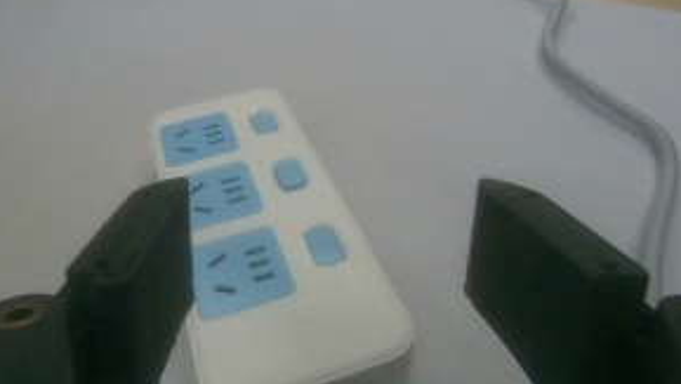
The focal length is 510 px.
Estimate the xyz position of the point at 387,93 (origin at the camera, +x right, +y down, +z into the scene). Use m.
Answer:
(0.028, -0.060, 0.316)

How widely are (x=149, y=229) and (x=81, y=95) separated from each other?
286mm

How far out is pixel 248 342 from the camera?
0.164 metres

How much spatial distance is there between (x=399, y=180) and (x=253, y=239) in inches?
3.75

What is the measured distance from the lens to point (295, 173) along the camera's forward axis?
22.0 centimetres

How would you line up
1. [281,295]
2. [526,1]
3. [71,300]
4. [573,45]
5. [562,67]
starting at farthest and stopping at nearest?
[526,1] > [573,45] > [562,67] > [281,295] > [71,300]

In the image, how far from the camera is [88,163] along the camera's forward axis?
27.1cm

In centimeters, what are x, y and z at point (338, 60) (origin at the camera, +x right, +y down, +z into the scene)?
(-0.2, -8.9, 34.5)

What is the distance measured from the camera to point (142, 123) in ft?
0.971

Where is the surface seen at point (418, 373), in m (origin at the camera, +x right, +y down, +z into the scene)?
(0.027, 0.065, 0.190)

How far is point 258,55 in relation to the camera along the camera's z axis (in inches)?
13.76

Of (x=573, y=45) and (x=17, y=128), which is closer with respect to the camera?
(x=17, y=128)

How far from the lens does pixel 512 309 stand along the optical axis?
90mm

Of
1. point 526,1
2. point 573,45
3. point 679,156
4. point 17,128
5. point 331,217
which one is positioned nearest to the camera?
point 331,217

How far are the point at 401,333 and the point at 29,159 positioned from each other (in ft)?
0.763

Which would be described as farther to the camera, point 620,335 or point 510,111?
point 510,111

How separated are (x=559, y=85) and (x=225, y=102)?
0.200m

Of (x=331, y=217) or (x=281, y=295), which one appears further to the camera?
(x=331, y=217)

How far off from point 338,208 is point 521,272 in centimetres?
12.3

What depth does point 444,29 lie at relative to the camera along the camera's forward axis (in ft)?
1.220

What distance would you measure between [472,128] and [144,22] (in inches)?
10.50

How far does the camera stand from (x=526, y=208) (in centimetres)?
9.1

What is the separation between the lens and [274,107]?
259mm
